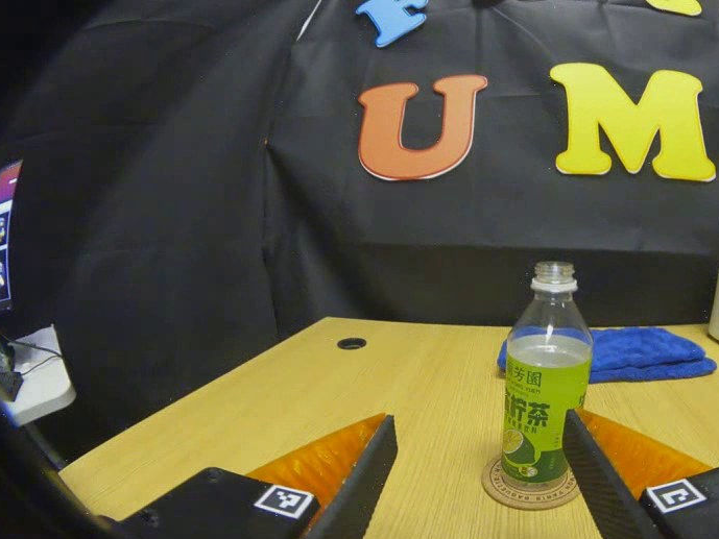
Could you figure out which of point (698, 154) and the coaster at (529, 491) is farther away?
Of the pair point (698, 154) and the coaster at (529, 491), the one farther out is point (698, 154).
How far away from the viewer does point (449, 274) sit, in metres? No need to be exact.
Point (449, 274) lies at roughly 0.63 metres from the camera.
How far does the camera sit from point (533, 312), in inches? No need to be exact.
From the viewpoint of this photo, point (533, 312) is 7 inches away.
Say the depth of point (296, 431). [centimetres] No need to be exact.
Looking through the camera, point (296, 431) is about 32 centimetres away.
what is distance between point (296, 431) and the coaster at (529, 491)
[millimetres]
The direct distance between point (296, 431) and the coaster at (529, 491) works out to 237 millimetres.
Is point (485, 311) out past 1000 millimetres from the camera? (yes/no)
No
